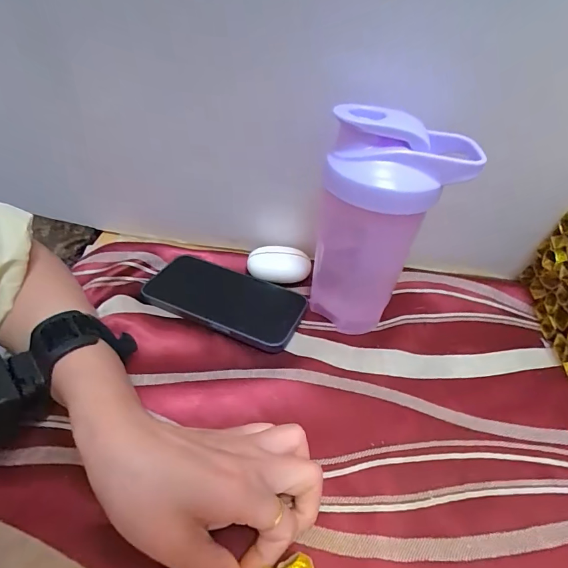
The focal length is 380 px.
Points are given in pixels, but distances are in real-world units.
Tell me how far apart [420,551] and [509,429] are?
11.9 centimetres

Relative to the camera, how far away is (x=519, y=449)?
0.903 ft

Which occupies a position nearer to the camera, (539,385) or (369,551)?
(369,551)

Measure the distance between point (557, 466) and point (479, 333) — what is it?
120mm

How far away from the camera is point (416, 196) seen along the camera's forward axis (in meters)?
0.248

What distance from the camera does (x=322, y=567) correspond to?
0.213 metres

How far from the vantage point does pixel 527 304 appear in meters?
0.391

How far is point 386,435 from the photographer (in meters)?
0.273

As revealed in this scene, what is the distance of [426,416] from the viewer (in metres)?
0.288

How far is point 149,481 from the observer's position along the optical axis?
190mm

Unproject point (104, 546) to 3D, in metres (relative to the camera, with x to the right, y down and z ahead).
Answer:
(-0.100, 0.146, 0.211)

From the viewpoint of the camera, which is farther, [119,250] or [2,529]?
[119,250]

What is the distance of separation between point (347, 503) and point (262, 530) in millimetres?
63

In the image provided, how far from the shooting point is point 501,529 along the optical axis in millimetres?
235

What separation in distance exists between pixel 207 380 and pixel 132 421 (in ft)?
0.268

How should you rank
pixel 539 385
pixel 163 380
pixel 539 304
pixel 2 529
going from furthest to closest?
pixel 539 304, pixel 539 385, pixel 163 380, pixel 2 529

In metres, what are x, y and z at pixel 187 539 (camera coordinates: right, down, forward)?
(-0.047, 0.125, 0.186)

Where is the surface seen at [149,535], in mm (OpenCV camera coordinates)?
(-65, 122, 184)

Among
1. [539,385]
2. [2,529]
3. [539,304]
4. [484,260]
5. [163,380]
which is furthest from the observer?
[484,260]

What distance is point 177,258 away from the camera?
0.392 meters

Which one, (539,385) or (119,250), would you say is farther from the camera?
(119,250)

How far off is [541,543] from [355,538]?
4.52 inches

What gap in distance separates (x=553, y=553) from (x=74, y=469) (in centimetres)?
29.7
